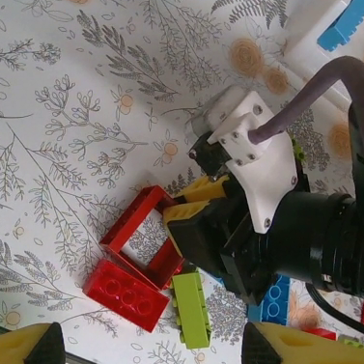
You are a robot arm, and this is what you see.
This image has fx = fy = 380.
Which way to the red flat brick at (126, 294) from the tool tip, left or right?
Confirmed: left.
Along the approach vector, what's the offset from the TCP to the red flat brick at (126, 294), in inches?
About 6.7 inches, forward only.
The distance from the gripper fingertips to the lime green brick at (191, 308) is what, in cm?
Roughly 22.4 centimeters.
